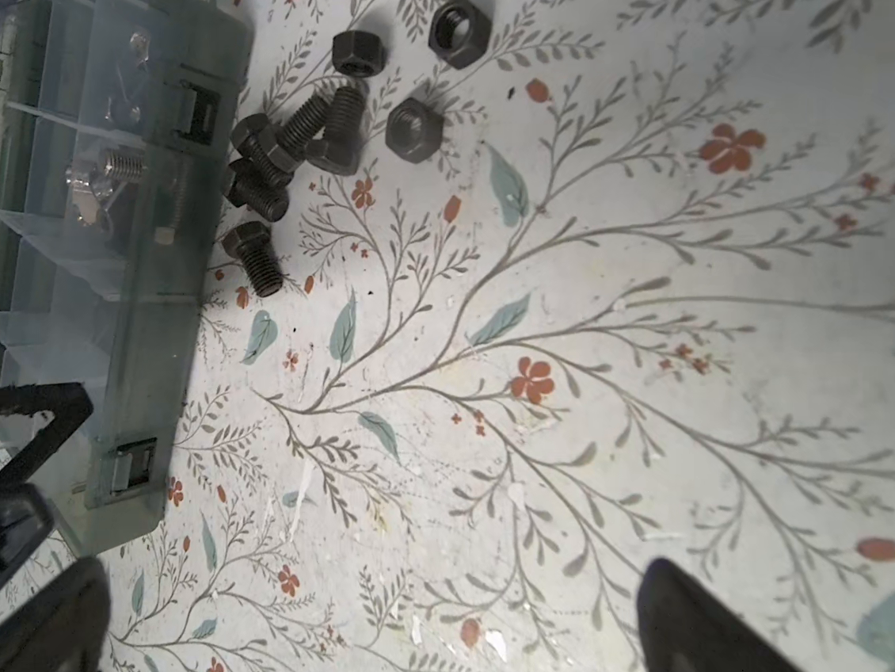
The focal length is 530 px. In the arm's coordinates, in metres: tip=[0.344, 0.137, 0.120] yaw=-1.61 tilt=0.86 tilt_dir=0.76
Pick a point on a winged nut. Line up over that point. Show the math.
Winged nut: pixel (89, 190)
Going straight down, the gripper lands at: (576, 467)
Error right in the picture ≈ -0.249 m
Error up in the picture ≈ 0.118 m
Picture right, in the arm's axes = (cos(yaw), sin(yaw)) = (cos(-1.61), sin(-1.61)) = (-0.039, -0.999)
Picture up, in the arm's axes = (-sin(yaw), cos(yaw)) = (0.999, -0.039)
Move = error right × picture right + error up × picture up = -0.249 × (-0.039, -0.999) + 0.118 × (0.999, -0.039) = (0.128, 0.244) m
Goal = tip + move = (0.344, 0.137) + (0.128, 0.244) = (0.472, 0.381) m
Distance to move = √(0.128² + 0.244²) = 0.276 m
Lined up before the move (within 0.02 m)? 0.276 ≥ 0.02, so no
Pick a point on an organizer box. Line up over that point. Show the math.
Organizer box: pixel (127, 313)
Going straight down, the gripper lands at: (576, 467)
Error right in the picture ≈ -0.215 m
Error up in the picture ≈ 0.053 m
Picture right, in the arm's axes = (cos(yaw), sin(yaw)) = (cos(-1.61), sin(-1.61)) = (-0.039, -0.999)
Picture up, in the arm's axes = (-sin(yaw), cos(yaw)) = (0.999, -0.039)
Move = error right × picture right + error up × picture up = -0.215 × (-0.039, -0.999) + 0.053 × (0.999, -0.039) = (0.061, 0.213) m
Goal = tip + move = (0.344, 0.137) + (0.061, 0.213) = (0.405, 0.350) m
Distance to move = √(0.061² + 0.213²) = 0.222 m
Lined up before the move (within 0.02 m)? 0.222 ≥ 0.02, so no
